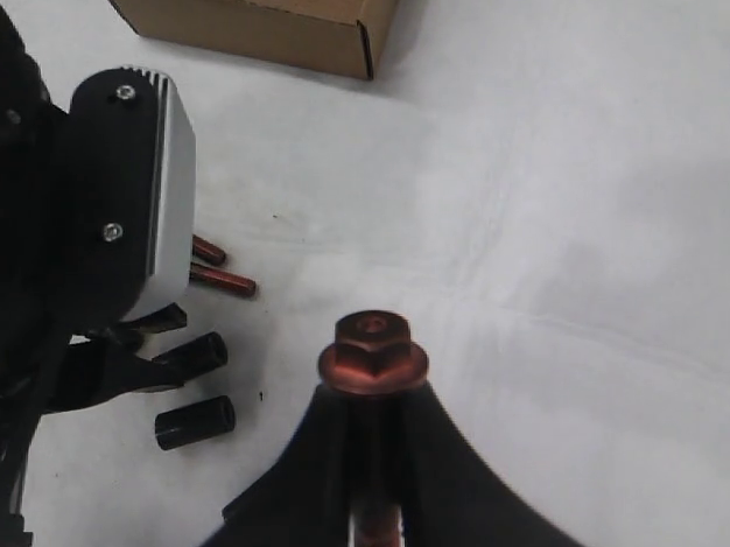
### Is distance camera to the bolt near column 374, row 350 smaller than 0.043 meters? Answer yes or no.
No.

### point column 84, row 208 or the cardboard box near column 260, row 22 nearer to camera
Point column 84, row 208.

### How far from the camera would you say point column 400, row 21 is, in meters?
0.315 meters.

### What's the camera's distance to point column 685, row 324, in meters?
0.268 meters.

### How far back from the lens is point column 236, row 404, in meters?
0.286 meters.

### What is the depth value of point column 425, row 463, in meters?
0.085 meters.

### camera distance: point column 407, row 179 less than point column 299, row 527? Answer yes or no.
No.

